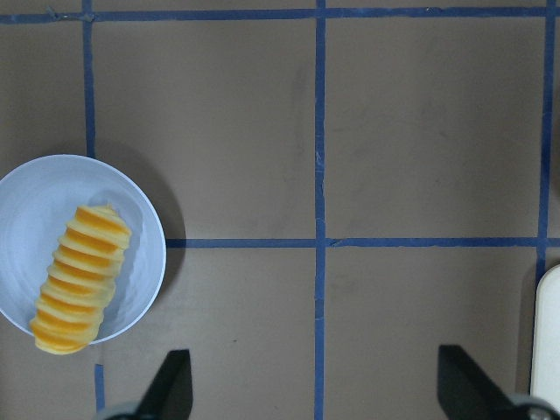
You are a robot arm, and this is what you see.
### Length of the straight line joining the point at (225, 262) and the point at (219, 143)? Use m.
0.13 m.

### distance camera the point at (292, 137)
Use m.
0.43 m.

### What's the camera depth reading for the point at (264, 175)? Use m.
0.44 m.

### How far into the scene is the point at (225, 262), counting from the camera? Use m.
0.45 m.

### Find the distance between the point at (257, 200) and the camera. Use m.
0.44 m.

### What's the camera's distance to the point at (219, 143)? Use m.
0.43 m.

### Give me the range from the camera to the point at (208, 337). Use m.
0.45 m.

